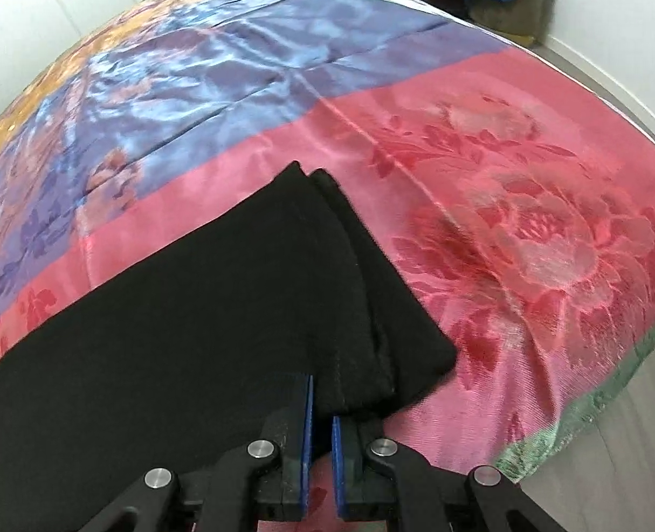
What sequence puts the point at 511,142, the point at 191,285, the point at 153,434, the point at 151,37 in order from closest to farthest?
the point at 153,434, the point at 191,285, the point at 511,142, the point at 151,37

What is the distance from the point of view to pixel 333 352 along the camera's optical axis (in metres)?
0.13

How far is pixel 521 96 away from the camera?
0.23 m

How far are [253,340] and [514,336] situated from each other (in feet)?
0.40

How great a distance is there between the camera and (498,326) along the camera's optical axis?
142 millimetres

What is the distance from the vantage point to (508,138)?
0.21 m

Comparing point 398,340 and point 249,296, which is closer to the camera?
point 398,340

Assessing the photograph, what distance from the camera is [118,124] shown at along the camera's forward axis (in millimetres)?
299

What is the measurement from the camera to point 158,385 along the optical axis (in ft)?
0.47

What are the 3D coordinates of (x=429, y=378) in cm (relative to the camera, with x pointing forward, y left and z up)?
(12.3, -4.1, -4.4)

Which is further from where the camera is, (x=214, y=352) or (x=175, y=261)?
(x=175, y=261)

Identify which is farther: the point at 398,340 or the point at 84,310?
the point at 84,310

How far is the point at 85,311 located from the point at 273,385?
14.0 centimetres

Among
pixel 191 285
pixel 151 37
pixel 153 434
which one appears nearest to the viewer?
pixel 153 434

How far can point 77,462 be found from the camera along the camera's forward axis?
12.3cm

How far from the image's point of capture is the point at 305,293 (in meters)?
0.15

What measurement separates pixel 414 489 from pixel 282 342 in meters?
0.09

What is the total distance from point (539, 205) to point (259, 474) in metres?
0.20

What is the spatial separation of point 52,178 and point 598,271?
0.52 metres

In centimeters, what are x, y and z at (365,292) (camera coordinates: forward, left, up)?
(14.5, -1.7, -1.2)

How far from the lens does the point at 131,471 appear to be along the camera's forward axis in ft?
0.38

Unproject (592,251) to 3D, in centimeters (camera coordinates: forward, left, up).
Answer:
(15.1, -15.7, 1.3)

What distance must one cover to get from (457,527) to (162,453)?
0.420 ft
